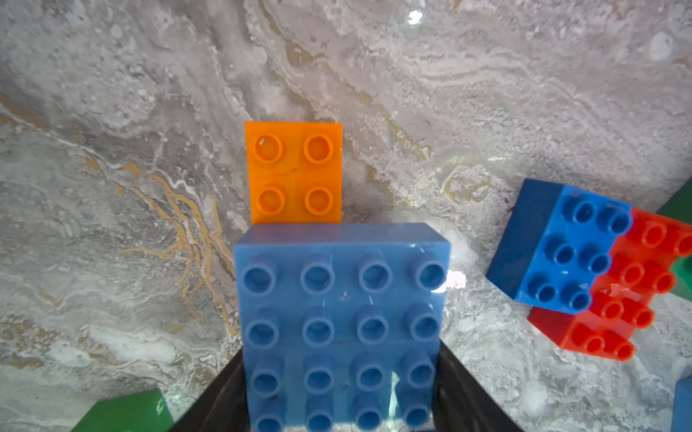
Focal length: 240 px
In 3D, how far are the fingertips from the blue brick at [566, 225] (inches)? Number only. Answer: 4
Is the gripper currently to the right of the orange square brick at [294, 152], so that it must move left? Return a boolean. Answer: True
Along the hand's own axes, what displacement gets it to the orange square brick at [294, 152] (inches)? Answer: left 1, up 3 and forward 1
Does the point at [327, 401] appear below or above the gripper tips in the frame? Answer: Below
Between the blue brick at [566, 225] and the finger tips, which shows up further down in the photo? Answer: The finger tips
